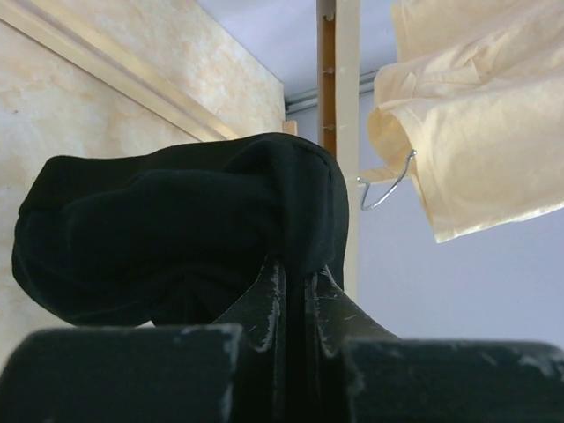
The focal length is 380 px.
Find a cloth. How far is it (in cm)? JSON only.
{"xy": [147, 233], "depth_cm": 13.4}
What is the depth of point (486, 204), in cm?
32.0
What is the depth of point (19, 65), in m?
0.28
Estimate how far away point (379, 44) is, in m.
0.64
